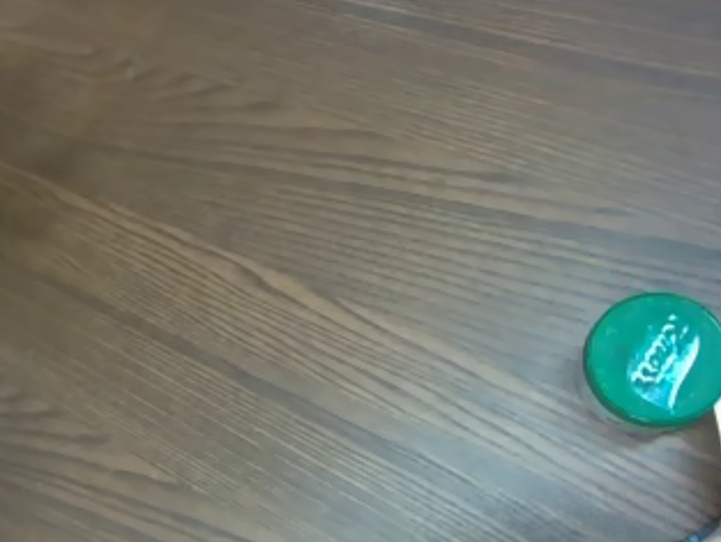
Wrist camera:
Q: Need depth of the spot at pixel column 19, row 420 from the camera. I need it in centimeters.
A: 54.6 cm.
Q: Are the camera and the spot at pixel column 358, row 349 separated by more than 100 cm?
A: No.
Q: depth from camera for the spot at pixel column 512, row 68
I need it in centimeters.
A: 53.3 cm.
